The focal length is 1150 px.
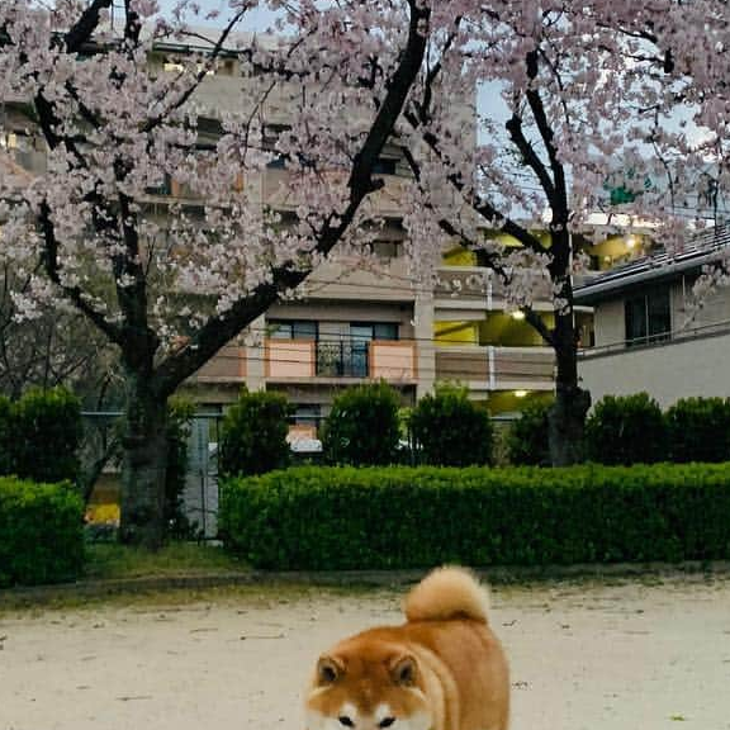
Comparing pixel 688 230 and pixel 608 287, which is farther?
pixel 608 287

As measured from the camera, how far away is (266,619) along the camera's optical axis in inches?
335

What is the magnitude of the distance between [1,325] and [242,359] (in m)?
17.5

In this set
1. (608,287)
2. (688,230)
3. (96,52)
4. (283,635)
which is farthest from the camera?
(608,287)

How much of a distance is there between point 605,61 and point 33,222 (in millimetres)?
6565

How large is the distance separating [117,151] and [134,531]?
3.75 m

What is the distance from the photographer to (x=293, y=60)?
12.7 meters

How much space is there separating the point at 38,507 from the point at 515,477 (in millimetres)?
4519

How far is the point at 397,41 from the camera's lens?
503 inches

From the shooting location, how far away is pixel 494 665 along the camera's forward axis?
351cm

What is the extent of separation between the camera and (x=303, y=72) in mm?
12862

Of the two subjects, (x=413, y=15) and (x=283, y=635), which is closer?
(x=283, y=635)

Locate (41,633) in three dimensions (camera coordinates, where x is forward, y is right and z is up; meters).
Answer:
(7.95, -2.27, -1.87)

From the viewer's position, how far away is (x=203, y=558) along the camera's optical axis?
1075cm

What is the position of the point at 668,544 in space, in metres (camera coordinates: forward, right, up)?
(11.41, 2.99, -1.77)

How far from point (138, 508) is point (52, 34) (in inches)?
182

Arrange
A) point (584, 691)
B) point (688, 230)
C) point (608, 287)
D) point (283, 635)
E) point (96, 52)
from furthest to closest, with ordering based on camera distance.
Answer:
1. point (608, 287)
2. point (688, 230)
3. point (96, 52)
4. point (283, 635)
5. point (584, 691)

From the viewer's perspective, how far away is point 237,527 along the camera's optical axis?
1091 cm

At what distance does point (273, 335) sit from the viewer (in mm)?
33157

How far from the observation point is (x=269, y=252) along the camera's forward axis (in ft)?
44.8

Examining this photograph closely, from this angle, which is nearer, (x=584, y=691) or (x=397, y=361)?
(x=584, y=691)

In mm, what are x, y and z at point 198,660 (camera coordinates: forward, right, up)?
(6862, -1004, -1781)

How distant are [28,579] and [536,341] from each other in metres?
29.2
